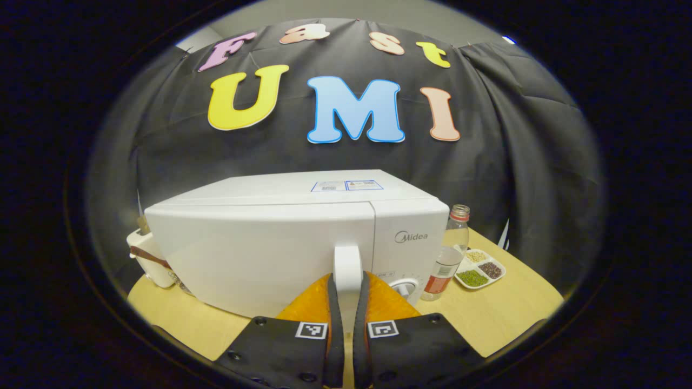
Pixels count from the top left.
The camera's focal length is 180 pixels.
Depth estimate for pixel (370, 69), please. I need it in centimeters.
approximately 52.4 centimeters
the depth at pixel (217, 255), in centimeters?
approximately 13.9 centimeters
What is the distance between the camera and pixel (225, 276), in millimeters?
approximately 148 millimeters
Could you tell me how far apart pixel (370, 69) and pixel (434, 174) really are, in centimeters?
approximately 57.2 centimeters
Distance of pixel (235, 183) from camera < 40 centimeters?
yes
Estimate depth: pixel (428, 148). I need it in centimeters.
approximately 60.8 centimeters
